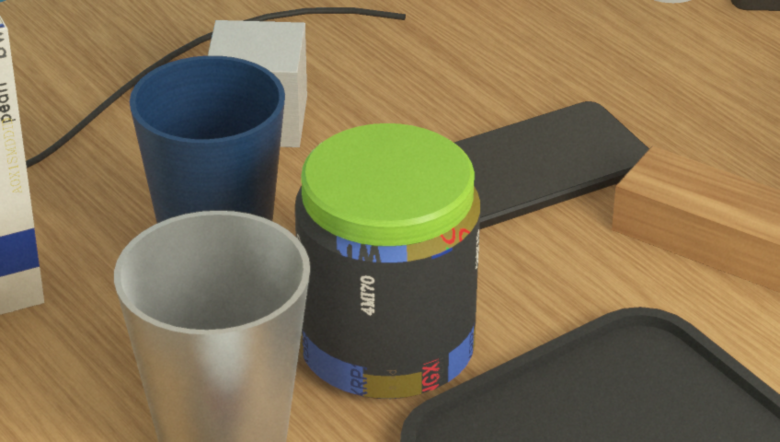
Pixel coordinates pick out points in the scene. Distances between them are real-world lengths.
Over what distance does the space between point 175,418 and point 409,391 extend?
0.124 meters

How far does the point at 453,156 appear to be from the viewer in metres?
0.941

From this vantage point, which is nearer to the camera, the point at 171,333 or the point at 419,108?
the point at 171,333

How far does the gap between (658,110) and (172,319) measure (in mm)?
366

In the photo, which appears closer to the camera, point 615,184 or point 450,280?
point 450,280

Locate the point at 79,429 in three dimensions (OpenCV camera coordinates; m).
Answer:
(-0.150, 0.100, 0.952)

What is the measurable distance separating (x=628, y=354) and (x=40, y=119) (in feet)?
1.269

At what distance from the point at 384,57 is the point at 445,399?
12.56 inches

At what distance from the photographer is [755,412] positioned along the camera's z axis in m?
0.959

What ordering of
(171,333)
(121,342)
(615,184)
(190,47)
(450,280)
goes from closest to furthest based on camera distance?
(171,333) < (450,280) < (121,342) < (615,184) < (190,47)

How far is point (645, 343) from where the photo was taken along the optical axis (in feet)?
3.276

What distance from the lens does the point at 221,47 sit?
1.124m

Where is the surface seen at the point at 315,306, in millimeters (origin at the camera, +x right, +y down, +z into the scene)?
(-36, 41, 947)

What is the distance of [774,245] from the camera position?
40.12 inches

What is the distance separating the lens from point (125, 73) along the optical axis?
1.197 metres

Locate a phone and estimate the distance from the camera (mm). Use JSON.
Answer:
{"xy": [549, 160], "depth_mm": 1113}

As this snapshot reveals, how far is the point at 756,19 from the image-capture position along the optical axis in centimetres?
124.8

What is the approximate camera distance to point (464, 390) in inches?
37.77

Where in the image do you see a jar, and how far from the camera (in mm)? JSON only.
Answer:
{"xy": [388, 260], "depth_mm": 909}
